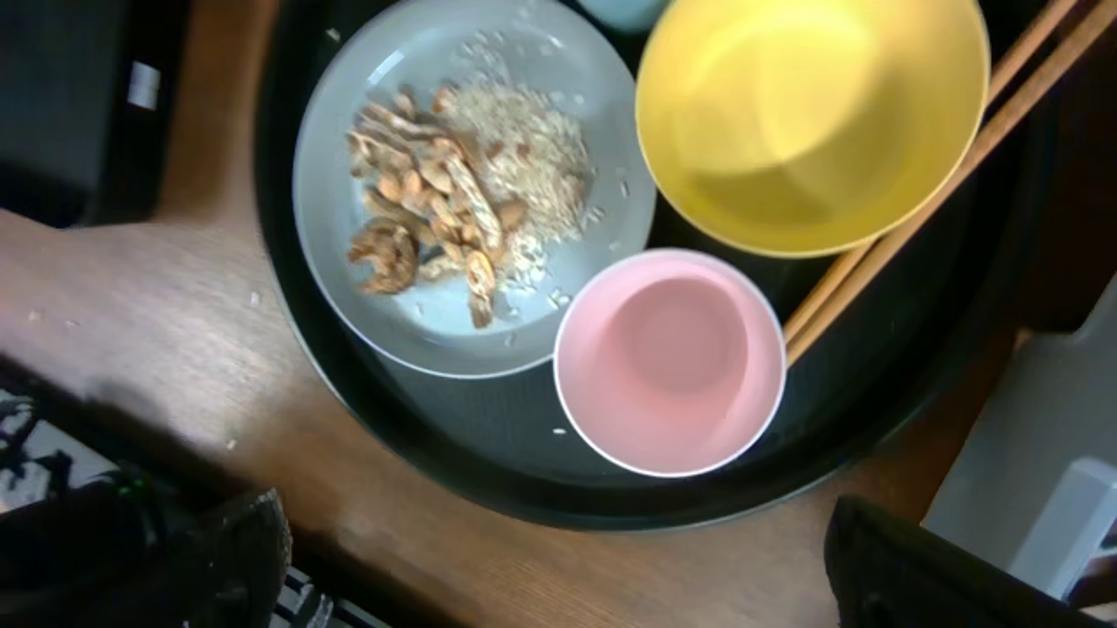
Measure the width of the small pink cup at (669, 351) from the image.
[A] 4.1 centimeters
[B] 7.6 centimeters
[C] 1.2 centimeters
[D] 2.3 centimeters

[B] 7.6 centimeters

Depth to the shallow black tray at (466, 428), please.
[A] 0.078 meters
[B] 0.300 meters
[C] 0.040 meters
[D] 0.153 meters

[B] 0.300 meters

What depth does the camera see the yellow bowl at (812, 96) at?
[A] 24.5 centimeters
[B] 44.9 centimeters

[A] 24.5 centimeters

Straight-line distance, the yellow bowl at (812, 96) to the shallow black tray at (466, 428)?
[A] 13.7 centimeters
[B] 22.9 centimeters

[B] 22.9 centimeters

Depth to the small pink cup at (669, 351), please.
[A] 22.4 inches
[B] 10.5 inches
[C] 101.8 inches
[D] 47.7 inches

[B] 10.5 inches

